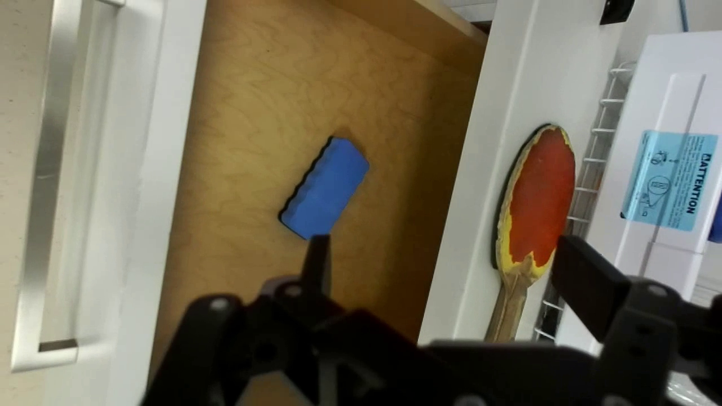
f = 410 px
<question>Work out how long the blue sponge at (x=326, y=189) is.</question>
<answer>~110 mm.</answer>
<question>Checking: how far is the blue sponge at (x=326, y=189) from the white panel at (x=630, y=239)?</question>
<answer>~321 mm.</answer>
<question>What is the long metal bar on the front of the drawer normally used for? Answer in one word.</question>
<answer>Pulling</answer>
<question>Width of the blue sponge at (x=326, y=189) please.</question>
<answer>~54 mm.</answer>
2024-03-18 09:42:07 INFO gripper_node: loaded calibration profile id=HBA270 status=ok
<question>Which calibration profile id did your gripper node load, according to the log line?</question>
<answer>The log line says calibration profile HBA270 was loaded.</answer>
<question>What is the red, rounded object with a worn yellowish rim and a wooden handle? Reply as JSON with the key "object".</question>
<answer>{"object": "table tennis paddle"}</answer>
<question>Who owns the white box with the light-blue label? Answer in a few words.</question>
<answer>Can't tell from the photo.</answer>
